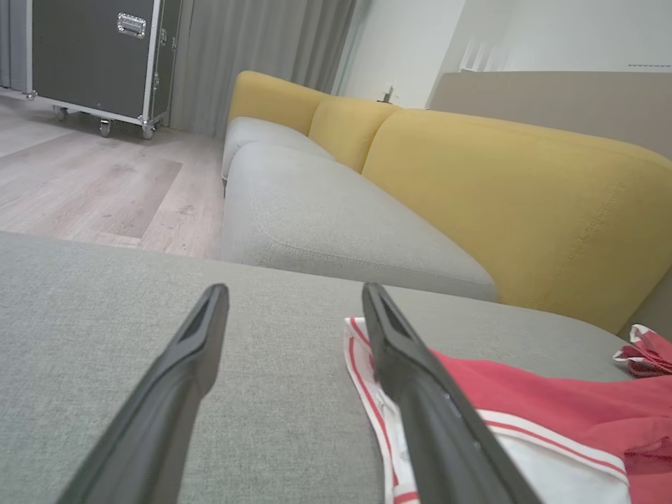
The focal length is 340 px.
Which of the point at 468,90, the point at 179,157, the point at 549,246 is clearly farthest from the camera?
the point at 179,157

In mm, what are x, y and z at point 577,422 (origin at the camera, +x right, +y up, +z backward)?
(189, -134, -279)

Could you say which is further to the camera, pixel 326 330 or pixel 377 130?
pixel 377 130

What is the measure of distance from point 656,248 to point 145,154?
231.9 cm

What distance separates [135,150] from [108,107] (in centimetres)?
34.6

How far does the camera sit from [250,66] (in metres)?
3.167

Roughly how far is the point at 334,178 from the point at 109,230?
2.550ft

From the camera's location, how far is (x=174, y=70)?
9.524ft

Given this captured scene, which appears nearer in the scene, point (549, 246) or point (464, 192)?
point (549, 246)

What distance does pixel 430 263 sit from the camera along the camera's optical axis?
2.321 ft

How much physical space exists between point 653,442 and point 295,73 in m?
3.643

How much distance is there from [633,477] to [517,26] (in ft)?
6.748

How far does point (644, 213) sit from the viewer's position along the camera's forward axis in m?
0.702

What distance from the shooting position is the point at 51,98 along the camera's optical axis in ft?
6.282

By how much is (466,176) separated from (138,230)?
42.22 inches

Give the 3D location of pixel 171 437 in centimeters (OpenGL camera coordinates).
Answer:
(-3.0, -3.4, -5.6)

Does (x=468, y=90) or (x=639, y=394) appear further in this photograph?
(x=468, y=90)

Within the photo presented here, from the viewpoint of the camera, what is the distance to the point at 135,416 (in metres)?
0.056

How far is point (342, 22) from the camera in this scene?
129.18 inches

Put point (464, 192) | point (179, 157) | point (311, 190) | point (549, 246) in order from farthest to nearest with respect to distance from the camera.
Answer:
point (179, 157), point (464, 192), point (311, 190), point (549, 246)

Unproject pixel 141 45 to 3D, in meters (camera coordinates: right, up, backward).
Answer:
(-1.184, 1.266, -1.967)

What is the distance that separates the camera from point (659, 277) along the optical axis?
2.622 ft

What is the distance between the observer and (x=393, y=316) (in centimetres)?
9.4
